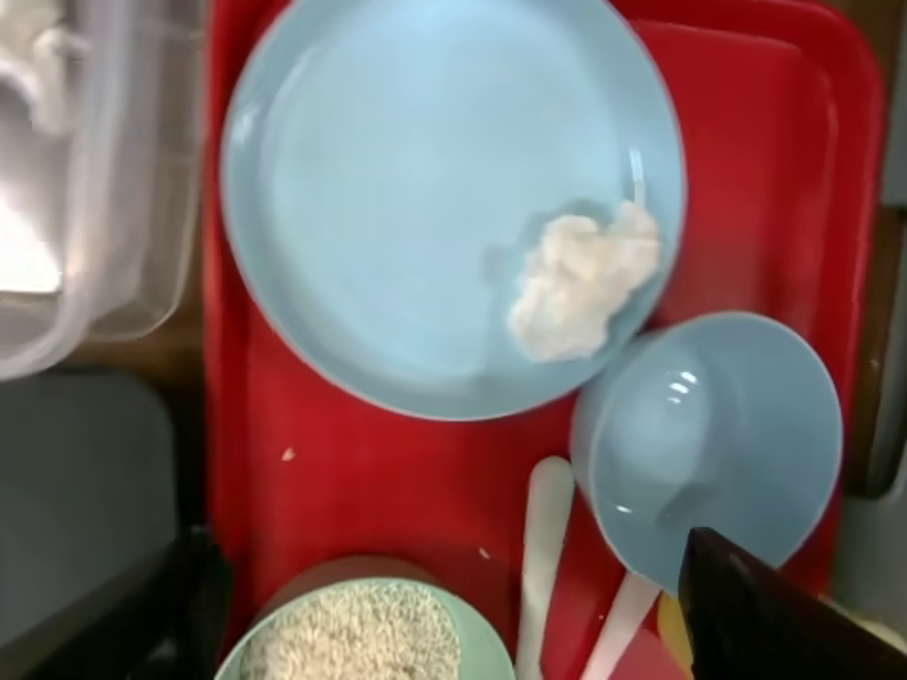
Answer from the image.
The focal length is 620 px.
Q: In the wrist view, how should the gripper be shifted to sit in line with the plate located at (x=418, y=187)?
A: left 2cm and up 2cm
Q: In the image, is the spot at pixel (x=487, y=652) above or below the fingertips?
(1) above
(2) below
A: 2
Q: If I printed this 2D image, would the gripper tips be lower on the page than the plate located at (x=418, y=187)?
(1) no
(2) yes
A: 2
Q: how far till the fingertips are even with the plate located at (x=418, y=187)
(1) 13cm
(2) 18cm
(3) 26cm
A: 2
